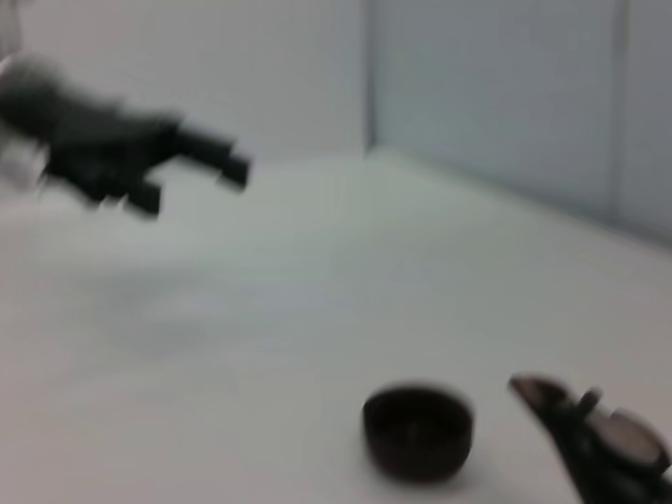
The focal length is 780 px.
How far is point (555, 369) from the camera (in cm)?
44.3
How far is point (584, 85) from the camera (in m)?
0.69
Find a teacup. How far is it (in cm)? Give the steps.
Pixel: (418, 433)
Edge pixels: (364, 434), (472, 434)
Size in the image = 472 - 364 = 108 px
Real size ≈ 4.8 cm
Depth = focal length × real size / size in the image = 780 × 4.8 / 108 = 34.7 cm
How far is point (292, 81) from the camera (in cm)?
93.3
